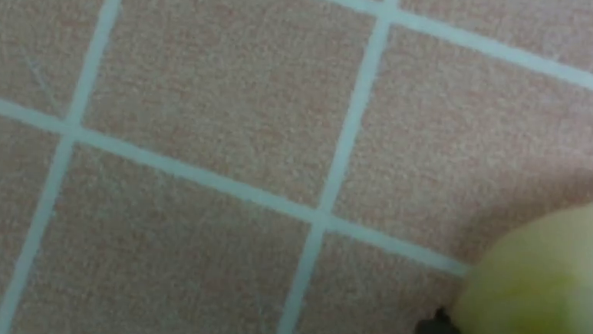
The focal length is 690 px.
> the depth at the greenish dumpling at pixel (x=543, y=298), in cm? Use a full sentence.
The greenish dumpling at pixel (x=543, y=298) sits 12.4 centimetres from the camera.
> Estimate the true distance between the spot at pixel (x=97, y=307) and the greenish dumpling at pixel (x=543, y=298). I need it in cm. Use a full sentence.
The segment joining the spot at pixel (x=97, y=307) and the greenish dumpling at pixel (x=543, y=298) has a length of 8.1 centimetres.
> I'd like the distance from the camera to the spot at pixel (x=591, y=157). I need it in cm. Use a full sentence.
The distance from the camera to the spot at pixel (x=591, y=157) comes out to 13.8 centimetres.
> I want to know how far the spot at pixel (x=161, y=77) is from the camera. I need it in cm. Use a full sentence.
Measured from the camera, the spot at pixel (x=161, y=77) is 13.4 centimetres away.
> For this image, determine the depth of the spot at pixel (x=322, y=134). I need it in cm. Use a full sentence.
Along the camera's viewing axis, the spot at pixel (x=322, y=134) is 13.5 centimetres out.
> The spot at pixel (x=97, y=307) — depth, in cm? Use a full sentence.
The range from the camera to the spot at pixel (x=97, y=307) is 12.8 centimetres.
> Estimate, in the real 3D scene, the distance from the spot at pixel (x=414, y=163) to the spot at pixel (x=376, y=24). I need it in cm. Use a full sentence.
The actual distance between the spot at pixel (x=414, y=163) and the spot at pixel (x=376, y=24) is close to 2.8 centimetres.
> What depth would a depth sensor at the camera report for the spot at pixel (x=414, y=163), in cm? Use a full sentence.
The distance from the camera to the spot at pixel (x=414, y=163) is 13.5 centimetres.
